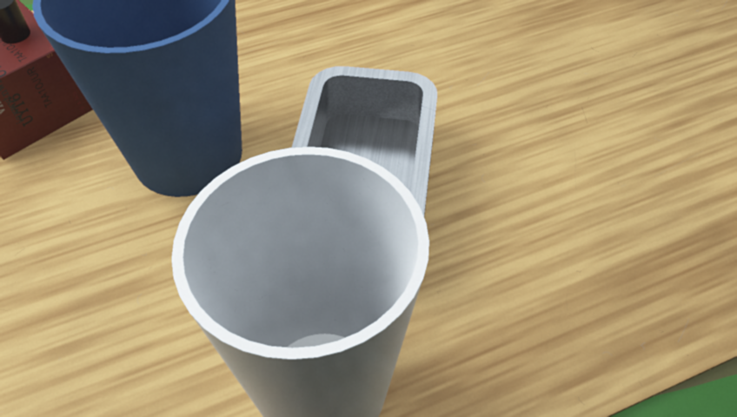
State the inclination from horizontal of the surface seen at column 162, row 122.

83 degrees

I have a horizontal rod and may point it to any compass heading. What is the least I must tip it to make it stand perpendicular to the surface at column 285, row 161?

7 degrees

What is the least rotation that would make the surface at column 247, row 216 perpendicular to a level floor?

6 degrees

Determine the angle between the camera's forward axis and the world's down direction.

38 degrees

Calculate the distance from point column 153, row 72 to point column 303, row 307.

11 cm

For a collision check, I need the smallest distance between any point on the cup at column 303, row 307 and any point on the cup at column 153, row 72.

7 cm

